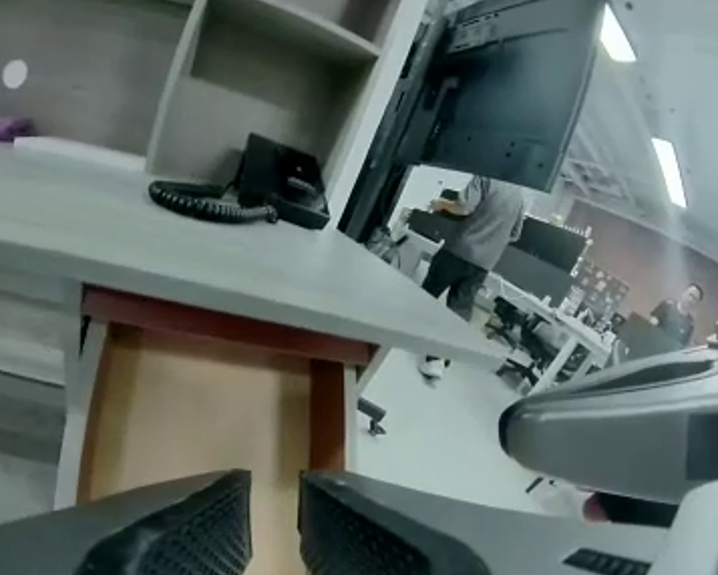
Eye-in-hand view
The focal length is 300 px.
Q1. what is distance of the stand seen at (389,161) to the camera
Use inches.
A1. 40.3 in

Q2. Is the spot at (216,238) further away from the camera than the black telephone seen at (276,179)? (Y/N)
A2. N

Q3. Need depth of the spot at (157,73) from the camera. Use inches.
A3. 14.7 in

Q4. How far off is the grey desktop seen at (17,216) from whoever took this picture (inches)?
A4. 3.3 in

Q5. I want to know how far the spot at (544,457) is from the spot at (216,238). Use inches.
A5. 7.8 in

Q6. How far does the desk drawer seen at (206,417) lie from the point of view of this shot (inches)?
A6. 8.1 in

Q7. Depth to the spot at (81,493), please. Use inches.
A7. 4.1 in

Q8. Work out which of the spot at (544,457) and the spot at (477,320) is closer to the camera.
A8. The spot at (544,457)

